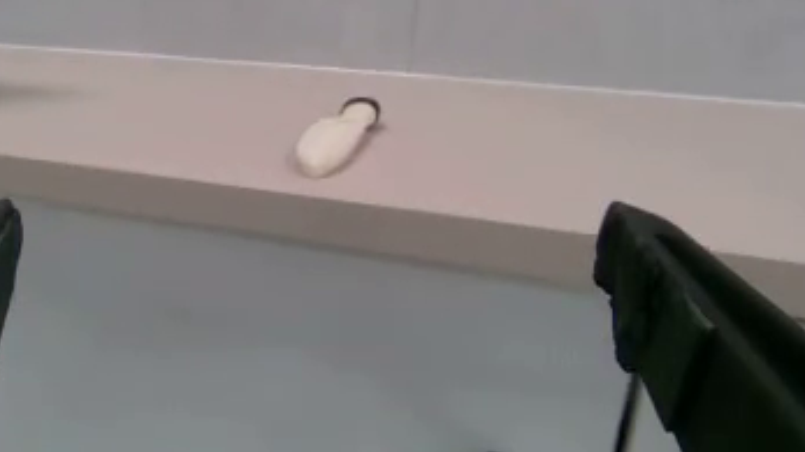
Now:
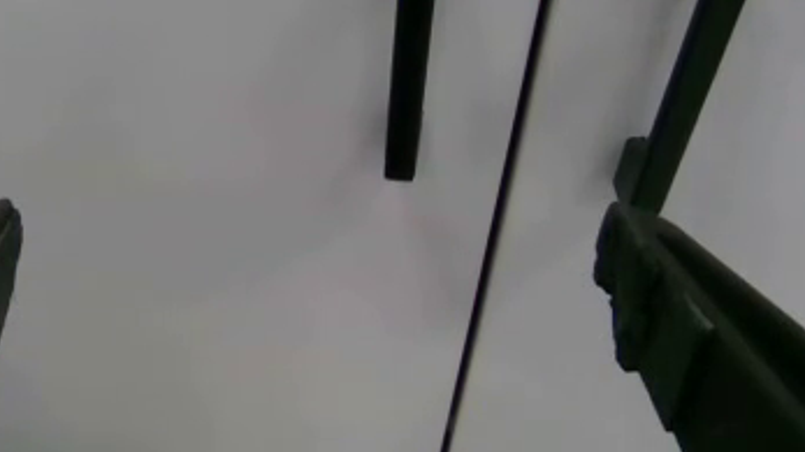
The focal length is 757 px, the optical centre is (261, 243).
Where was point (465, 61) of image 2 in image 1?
out of view
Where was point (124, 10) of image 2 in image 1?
out of view
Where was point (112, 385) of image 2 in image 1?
out of view
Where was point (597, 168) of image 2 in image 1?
out of view
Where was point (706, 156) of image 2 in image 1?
out of view
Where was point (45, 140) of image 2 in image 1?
out of view
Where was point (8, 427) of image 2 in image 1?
out of view
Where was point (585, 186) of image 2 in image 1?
out of view
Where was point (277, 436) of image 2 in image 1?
out of view
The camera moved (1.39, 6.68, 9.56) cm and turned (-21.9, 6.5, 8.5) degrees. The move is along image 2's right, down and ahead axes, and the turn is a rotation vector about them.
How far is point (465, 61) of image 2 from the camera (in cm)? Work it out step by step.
Same point in image 1: out of view, so can't triangulate
Estimated depth ≈ 25.5 cm
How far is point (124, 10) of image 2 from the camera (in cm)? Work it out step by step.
Same point in image 1: out of view, so can't triangulate
Estimated depth ≈ 27.3 cm
